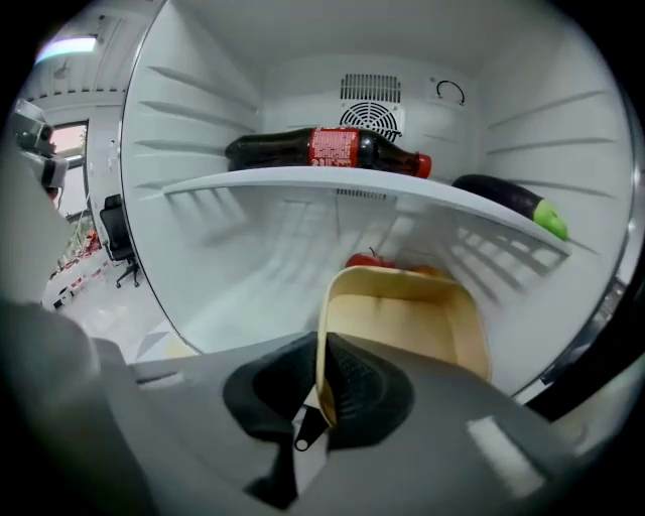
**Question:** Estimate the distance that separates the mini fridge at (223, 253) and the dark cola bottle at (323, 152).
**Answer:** 7.3 inches

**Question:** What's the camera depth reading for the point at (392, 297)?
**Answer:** 5.8 inches

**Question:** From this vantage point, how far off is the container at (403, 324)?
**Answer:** 5.6 inches

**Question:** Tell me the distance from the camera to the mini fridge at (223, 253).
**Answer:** 7.8 inches

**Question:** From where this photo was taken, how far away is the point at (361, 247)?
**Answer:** 9.9 inches

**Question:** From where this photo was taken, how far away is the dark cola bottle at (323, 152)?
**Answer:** 5.2 inches

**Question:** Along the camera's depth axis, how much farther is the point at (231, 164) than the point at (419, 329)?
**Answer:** 0.9 inches

